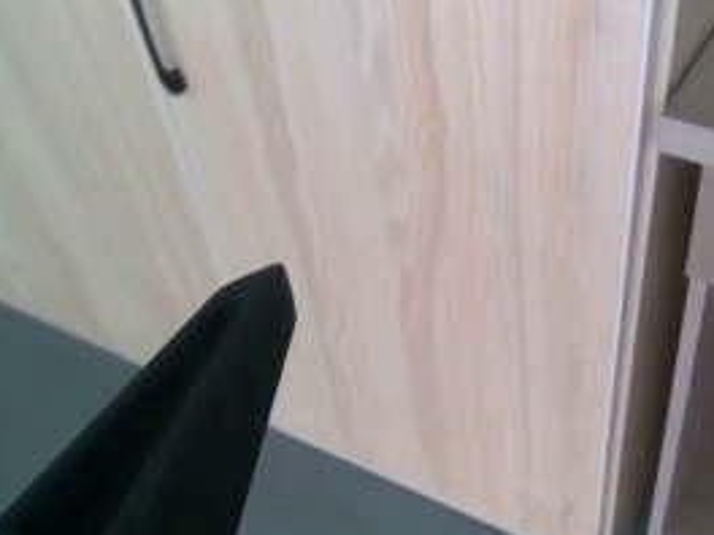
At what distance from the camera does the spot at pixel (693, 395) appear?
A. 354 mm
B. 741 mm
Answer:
B
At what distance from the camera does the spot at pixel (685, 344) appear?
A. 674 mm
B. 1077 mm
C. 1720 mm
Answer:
A
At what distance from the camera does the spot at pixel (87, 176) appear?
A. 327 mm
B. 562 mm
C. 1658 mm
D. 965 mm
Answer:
D
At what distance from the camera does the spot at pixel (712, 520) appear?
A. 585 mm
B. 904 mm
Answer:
B
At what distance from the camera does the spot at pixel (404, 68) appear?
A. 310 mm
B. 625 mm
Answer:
B
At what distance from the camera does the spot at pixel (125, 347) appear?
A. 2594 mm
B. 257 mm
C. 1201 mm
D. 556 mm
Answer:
C
